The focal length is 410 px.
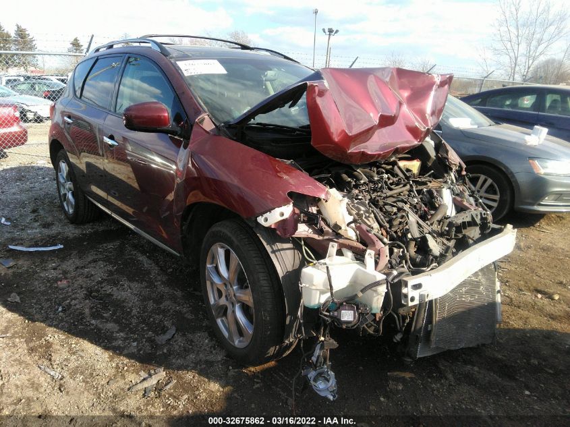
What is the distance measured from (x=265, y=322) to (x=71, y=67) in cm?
1426

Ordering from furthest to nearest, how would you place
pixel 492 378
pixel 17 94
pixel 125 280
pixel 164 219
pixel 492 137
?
pixel 17 94, pixel 492 137, pixel 125 280, pixel 164 219, pixel 492 378

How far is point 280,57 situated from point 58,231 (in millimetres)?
3162

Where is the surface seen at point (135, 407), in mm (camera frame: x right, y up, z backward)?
(-826, -1071, -2273)

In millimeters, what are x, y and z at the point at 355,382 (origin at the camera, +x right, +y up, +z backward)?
(420, -1005, -2447)

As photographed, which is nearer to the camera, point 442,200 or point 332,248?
point 332,248

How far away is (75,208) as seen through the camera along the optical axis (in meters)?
4.70

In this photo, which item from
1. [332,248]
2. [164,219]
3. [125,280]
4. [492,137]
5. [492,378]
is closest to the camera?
[332,248]

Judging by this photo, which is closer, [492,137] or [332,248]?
[332,248]

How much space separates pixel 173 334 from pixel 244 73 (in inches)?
81.3

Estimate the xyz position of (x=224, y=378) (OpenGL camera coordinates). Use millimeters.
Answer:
(-364, -992, -2475)

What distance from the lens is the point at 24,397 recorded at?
2.34m

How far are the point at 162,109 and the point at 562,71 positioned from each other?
103 feet

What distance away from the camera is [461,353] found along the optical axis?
8.91ft

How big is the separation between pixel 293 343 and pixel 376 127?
1.35 metres

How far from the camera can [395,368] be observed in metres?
2.57

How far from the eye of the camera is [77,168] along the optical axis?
4316mm

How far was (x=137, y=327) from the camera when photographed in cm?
297

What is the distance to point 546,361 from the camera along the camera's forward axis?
2664 mm

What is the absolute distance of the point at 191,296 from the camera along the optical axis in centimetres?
336

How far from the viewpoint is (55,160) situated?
5.05m

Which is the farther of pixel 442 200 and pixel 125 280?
pixel 125 280

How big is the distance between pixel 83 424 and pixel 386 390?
1665mm
